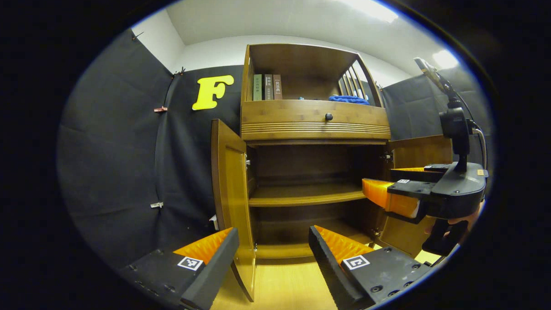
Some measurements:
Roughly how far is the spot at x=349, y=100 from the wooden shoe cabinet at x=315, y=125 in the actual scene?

27.3 cm

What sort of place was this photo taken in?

It was taken indoors, in a lit area with black sheeting on the walls and a wooden cabinet in front.

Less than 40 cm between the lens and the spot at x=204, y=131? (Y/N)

N

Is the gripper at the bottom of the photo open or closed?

It is open, with a gap between its two fingers.

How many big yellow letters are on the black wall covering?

There is one.

